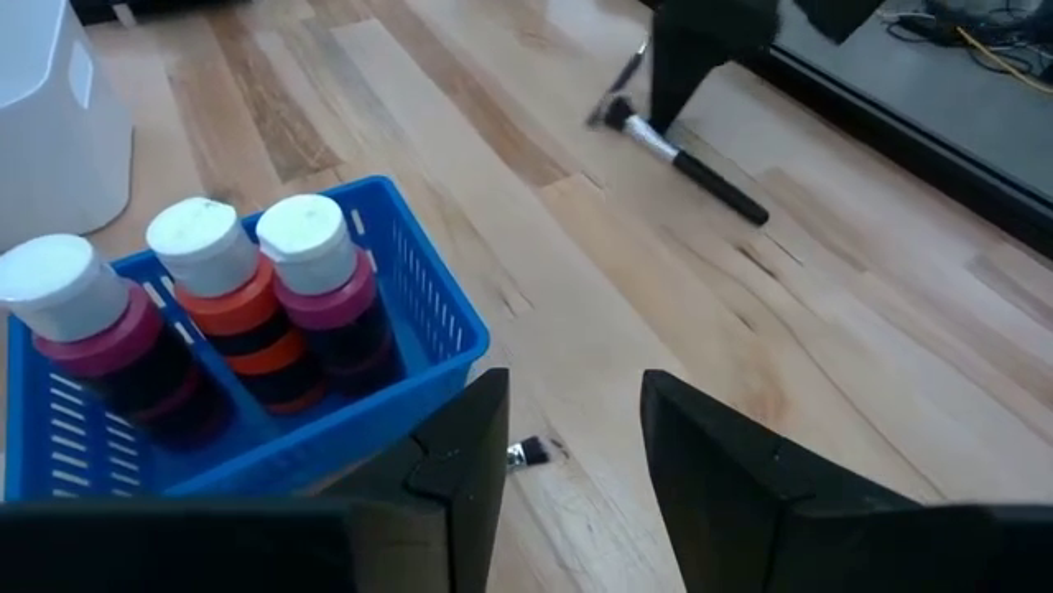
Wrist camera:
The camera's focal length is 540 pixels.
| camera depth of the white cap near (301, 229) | 0.17 m |
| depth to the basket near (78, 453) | 0.19 m |
